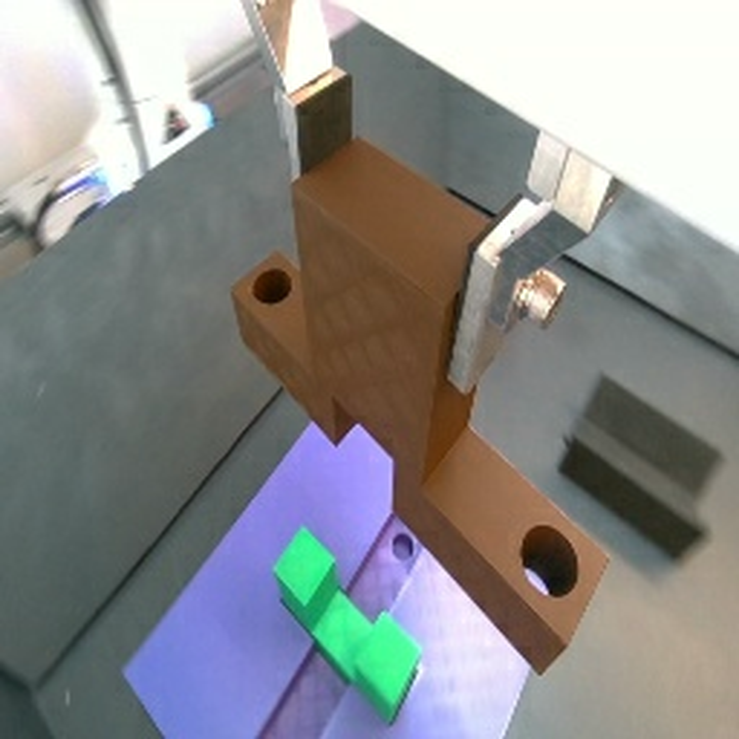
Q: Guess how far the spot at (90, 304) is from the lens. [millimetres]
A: About 387 mm.
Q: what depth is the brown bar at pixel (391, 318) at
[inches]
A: 5.5 in or so.
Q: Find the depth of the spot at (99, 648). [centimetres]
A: The spot at (99, 648) sits about 38.0 cm away.
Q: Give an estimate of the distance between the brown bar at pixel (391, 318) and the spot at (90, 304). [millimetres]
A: Around 348 mm.
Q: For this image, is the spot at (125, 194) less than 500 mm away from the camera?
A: yes
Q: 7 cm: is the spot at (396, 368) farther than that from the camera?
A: yes
